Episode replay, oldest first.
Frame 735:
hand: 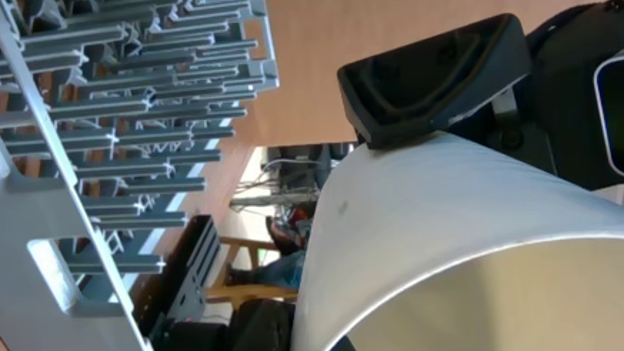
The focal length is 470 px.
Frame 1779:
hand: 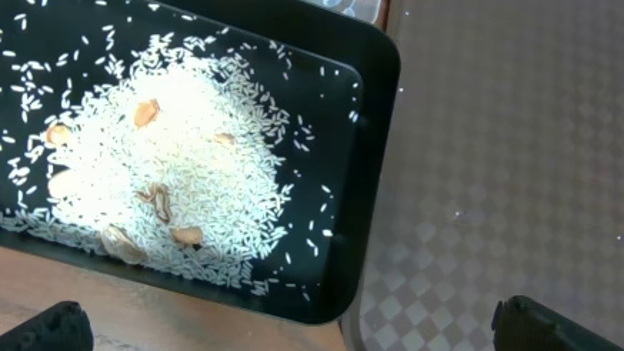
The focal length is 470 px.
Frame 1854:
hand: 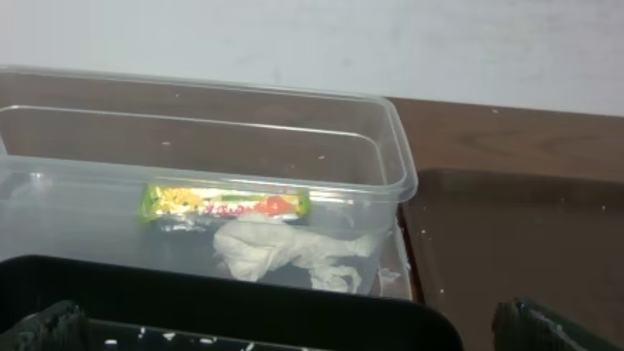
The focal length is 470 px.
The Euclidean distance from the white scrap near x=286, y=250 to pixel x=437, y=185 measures 0.201m.
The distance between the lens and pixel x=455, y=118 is 0.583m.
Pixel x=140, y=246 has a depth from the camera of 0.302m.
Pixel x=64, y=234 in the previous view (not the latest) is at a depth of 0.260m.
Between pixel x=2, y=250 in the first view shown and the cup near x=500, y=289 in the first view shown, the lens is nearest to the cup near x=500, y=289 in the first view shown.
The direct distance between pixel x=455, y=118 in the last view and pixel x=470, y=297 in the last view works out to 0.302m.
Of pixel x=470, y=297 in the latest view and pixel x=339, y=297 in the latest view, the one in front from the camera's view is pixel x=339, y=297 in the latest view.
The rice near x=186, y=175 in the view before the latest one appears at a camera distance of 0.281m.
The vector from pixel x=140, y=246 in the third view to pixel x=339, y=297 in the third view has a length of 0.134m.
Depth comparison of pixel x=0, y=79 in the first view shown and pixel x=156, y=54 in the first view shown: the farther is pixel x=156, y=54 in the first view shown.
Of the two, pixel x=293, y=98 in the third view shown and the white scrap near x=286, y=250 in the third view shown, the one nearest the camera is the white scrap near x=286, y=250 in the third view shown.
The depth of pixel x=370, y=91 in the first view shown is 0.145m.
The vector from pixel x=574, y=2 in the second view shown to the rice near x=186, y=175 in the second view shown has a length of 0.358m.
